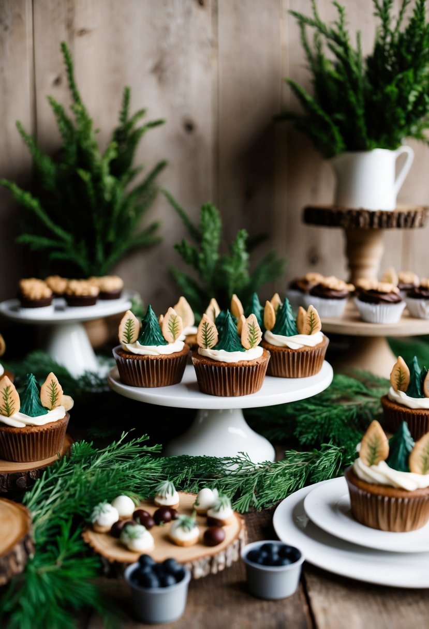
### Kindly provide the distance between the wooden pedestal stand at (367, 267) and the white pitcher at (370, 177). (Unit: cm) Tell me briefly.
Approximately 12.5 cm.

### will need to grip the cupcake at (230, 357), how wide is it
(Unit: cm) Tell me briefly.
It's about 7.6 cm across.

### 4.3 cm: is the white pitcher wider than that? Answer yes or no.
Yes.

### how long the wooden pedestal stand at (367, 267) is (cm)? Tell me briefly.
20.1 cm or so.

